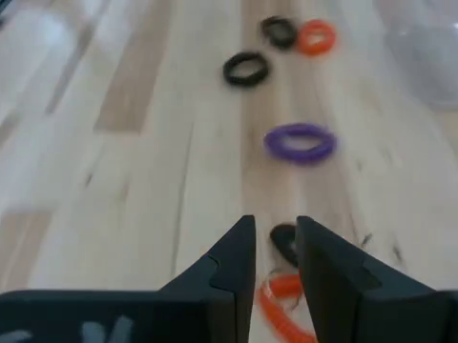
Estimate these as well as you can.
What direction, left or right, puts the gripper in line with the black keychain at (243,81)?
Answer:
Hmm, left.
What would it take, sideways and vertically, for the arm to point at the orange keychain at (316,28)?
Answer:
Go 6.7 cm right and 8.8 cm up.
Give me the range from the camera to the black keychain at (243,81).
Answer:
The depth is 30.4 cm.
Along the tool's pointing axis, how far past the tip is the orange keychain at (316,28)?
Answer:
29.6 cm from the fingertips.
